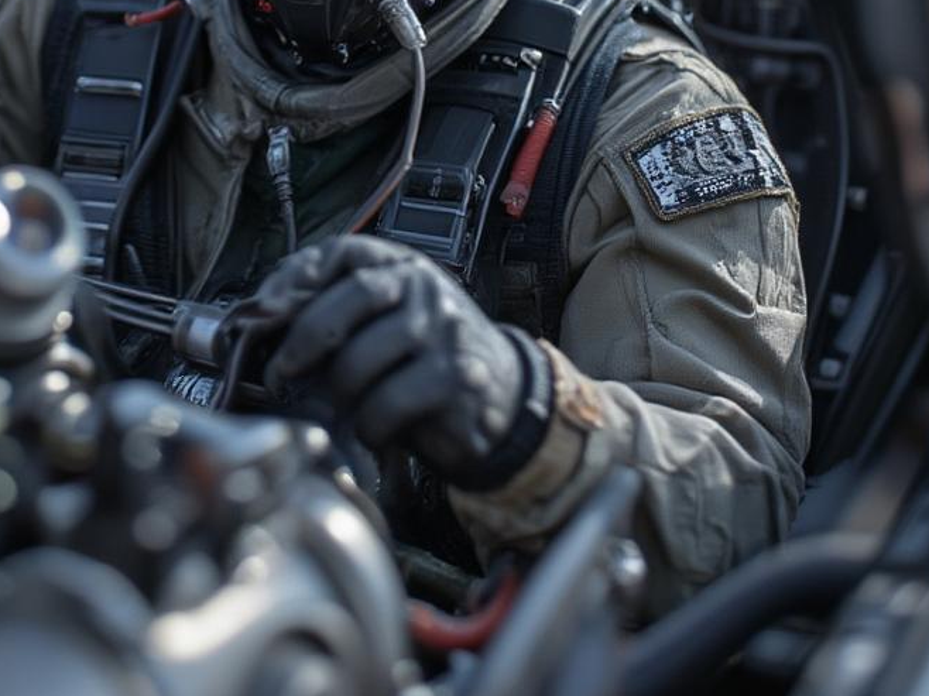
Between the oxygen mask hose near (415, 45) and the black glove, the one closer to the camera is the black glove.
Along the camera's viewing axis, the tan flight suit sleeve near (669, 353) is 1.46 m out.
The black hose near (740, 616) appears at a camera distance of 1.24 m.
